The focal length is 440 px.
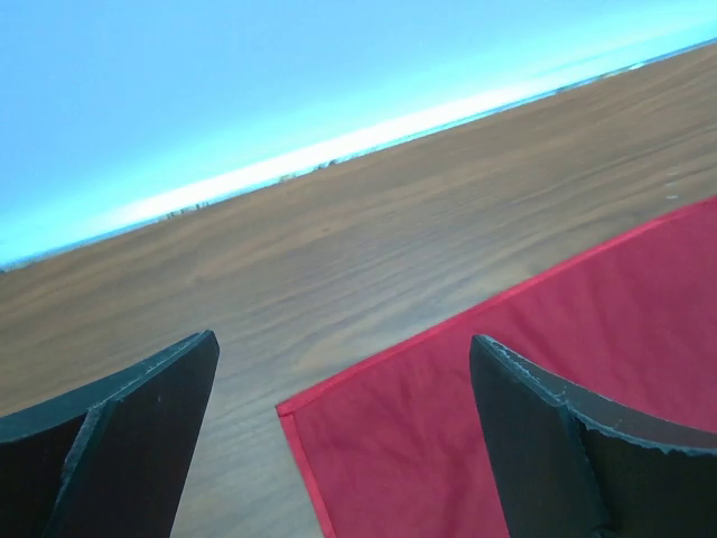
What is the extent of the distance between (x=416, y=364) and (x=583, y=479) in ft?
0.92

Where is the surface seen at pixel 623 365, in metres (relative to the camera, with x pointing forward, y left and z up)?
(0.366, -0.218, -0.079)

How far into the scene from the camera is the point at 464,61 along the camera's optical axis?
0.40 metres

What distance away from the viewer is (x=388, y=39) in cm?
33.7

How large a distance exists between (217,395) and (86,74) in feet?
0.77

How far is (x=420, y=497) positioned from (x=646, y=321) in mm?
247

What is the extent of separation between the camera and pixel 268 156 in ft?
1.29

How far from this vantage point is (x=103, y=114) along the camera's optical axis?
299 millimetres

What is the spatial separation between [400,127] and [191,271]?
0.23 m

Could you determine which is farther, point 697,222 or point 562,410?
point 697,222

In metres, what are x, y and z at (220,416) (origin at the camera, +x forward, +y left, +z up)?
(0.332, 0.111, -0.110)

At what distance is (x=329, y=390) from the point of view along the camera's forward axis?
1.127 ft

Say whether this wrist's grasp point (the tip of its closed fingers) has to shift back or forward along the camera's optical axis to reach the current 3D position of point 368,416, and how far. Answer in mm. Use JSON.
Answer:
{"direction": "forward", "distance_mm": 192}

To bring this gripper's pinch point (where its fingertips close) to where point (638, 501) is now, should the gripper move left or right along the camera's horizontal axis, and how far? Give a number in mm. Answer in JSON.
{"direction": "right", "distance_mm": 46}

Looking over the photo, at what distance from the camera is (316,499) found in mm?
320

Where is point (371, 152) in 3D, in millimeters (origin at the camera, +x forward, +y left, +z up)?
(408, -5, 112)

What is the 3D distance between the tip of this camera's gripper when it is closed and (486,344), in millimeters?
48

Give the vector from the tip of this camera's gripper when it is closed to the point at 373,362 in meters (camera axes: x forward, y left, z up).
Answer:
(0.204, -0.014, -0.048)

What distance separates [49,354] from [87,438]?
1.061 ft

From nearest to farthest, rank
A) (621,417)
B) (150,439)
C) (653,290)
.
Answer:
1. (621,417)
2. (150,439)
3. (653,290)

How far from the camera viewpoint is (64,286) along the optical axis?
352 mm

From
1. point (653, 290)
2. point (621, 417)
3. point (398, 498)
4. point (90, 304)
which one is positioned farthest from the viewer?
point (653, 290)

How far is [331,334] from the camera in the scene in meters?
0.36

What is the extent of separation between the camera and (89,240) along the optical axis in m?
0.36

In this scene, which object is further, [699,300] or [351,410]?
[699,300]

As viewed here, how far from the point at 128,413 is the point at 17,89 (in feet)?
0.88

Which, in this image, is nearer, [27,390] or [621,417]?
[621,417]
